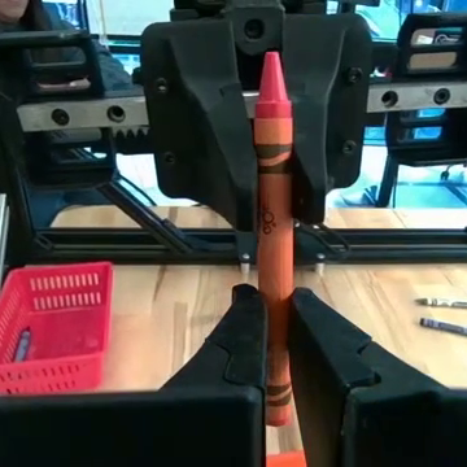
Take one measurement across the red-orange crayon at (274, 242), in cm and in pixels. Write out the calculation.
Physical size ≈ 8.9 cm
Opposite edges: (271, 52), (277, 426)
Size in the image = √((277 − 271)² + (426 − 52)²) = 374 px
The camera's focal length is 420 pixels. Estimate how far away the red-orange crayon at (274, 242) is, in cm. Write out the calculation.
Depth = focal length × physical size / size in the image = 420 × 8.9 / 374 = 10.0 cm
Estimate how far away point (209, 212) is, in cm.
74.4
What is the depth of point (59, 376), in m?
0.387
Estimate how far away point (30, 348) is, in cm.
45.0
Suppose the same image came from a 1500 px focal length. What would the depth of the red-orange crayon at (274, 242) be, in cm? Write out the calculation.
Depth = focal length × physical size / size in the image = 1500 × 8.9 / 374 = 35.7 cm
